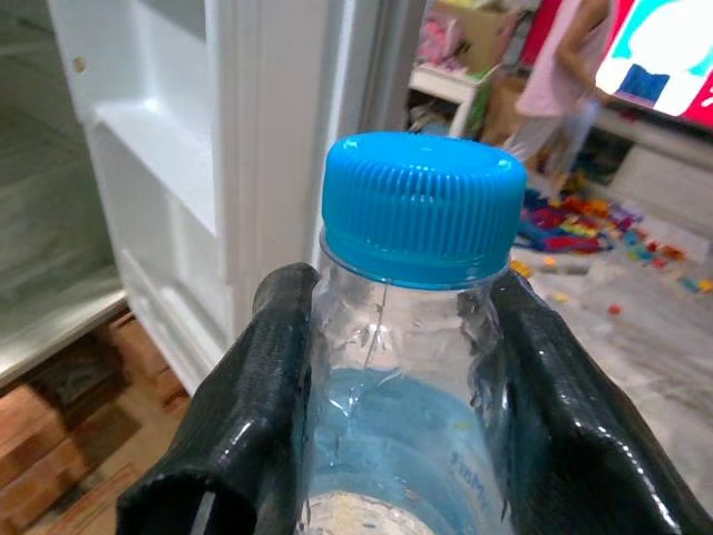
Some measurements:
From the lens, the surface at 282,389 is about 0.067 m away.
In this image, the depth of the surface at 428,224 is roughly 0.062 m.
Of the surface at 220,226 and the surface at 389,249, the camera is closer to the surface at 389,249.
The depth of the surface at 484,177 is 0.062 m.
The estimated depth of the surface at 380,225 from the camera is 0.064 m.
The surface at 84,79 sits 0.532 m from the camera.
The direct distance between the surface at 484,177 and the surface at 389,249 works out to 0.016 m.
